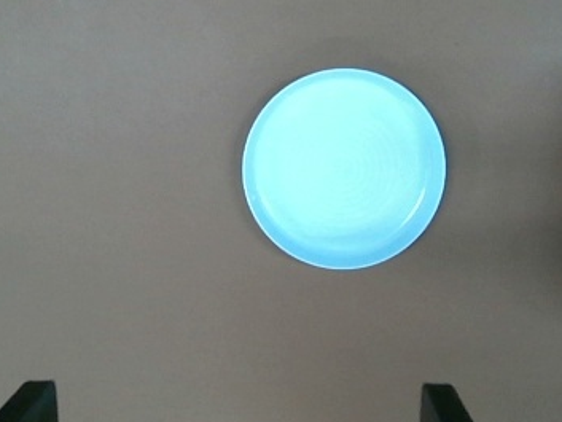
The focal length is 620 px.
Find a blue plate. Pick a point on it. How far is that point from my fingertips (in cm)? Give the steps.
Where the fingertips would meet: at (238, 418), depth ~ 16.4 cm
Blue plate: at (344, 153), depth ~ 57.7 cm
Forward = object depth - fingertip depth = 57.7 - 16.4 = 41.3 cm
Right of the fingertips ~ 7.3 cm
Down from the fingertips ~ -9.2 cm
Straight-line distance = sqrt(forward**2 + right**2 + down**2) = sqrt(41.3**2 + 7.3**2 + (-9.2)**2) = 42.9 cm
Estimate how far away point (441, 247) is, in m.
0.593
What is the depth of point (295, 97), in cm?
56.8
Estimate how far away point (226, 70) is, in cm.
57.8
